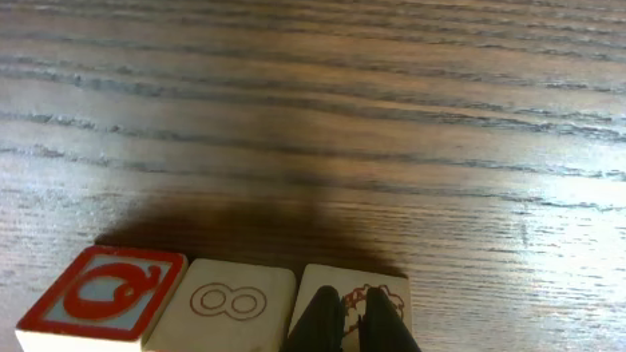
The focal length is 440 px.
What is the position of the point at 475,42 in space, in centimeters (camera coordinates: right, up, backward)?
(3.4, 2.8, -8.6)

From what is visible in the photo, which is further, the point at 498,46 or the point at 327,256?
the point at 327,256

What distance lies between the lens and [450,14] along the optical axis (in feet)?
0.28

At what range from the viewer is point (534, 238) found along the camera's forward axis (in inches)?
4.26

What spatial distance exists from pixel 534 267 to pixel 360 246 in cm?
4.7

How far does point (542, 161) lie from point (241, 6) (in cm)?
7.6

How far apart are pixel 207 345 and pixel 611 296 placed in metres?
0.11

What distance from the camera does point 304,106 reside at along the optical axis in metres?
0.10

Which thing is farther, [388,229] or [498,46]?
[388,229]

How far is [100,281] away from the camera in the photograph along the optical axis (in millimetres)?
113

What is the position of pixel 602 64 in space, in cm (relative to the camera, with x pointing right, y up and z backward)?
(6.0, 2.3, -8.4)

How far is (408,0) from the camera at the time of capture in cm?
8.4

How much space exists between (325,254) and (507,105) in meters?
0.06

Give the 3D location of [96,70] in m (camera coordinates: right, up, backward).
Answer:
(-0.050, 0.025, -0.104)

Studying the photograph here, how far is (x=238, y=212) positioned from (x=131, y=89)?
0.132 ft

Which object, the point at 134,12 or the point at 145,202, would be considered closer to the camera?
the point at 134,12

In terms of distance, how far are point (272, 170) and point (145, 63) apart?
3.8 cm

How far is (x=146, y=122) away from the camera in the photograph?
0.11 m

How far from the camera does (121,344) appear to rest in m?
0.10

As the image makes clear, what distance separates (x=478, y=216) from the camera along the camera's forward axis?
10.7 centimetres

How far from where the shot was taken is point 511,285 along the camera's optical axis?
117mm
